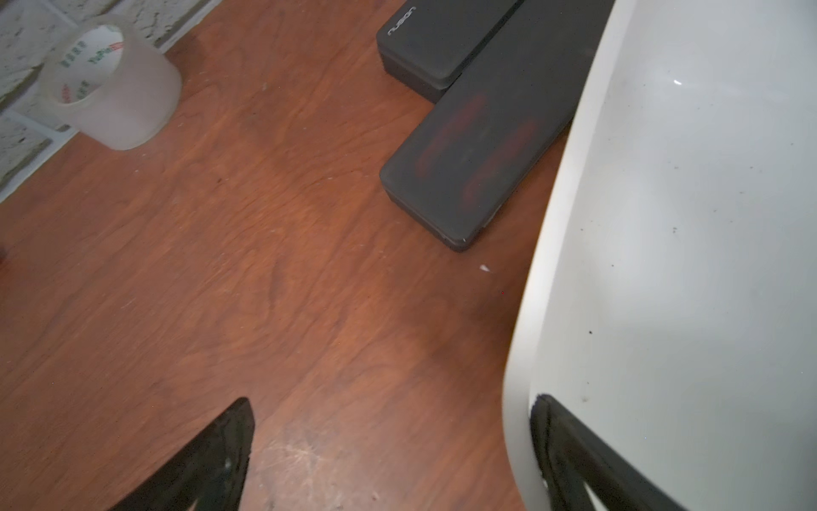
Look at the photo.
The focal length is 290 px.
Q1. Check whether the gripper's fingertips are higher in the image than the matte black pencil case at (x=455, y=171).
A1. no

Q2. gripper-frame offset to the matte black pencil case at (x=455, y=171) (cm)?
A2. right 3.4, up 5.2 and forward 10.8

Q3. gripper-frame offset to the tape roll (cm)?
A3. left 23.2, up 9.9 and forward 19.7

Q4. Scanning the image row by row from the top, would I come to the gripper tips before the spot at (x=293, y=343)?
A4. no

